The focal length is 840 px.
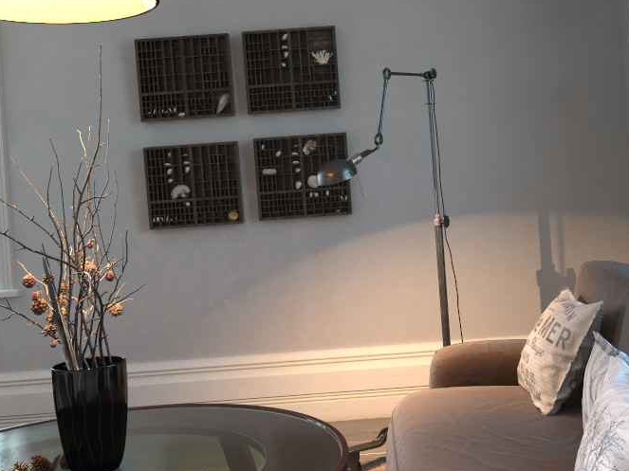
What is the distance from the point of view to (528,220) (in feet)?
13.9

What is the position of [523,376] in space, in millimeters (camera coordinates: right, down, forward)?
(698, 473, 2802)

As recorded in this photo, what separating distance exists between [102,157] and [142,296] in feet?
2.40

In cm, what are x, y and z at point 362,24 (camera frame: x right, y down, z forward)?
(25, -108, 423)

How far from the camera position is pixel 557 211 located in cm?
422

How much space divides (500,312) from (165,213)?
177 cm

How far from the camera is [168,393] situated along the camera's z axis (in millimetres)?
4338

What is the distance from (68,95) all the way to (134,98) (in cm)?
33

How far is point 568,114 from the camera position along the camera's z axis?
4183 millimetres

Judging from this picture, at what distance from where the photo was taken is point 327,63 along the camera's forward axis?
4230 mm

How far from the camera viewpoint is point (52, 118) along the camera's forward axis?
435 centimetres

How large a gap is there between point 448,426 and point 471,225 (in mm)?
1931

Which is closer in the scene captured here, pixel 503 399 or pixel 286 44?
pixel 503 399

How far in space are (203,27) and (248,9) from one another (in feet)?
0.80

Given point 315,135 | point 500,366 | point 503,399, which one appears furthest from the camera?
point 315,135

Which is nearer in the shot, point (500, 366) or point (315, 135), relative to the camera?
point (500, 366)

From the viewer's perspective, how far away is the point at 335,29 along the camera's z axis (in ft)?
13.8

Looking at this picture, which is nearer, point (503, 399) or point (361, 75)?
point (503, 399)

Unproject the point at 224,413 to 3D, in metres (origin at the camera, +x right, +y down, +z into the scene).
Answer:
(-0.27, 0.55, 2.65)

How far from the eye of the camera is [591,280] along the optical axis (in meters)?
2.87

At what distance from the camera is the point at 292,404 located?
4303 millimetres

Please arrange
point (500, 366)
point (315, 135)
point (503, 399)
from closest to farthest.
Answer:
point (503, 399)
point (500, 366)
point (315, 135)

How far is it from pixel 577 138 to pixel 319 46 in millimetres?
1396
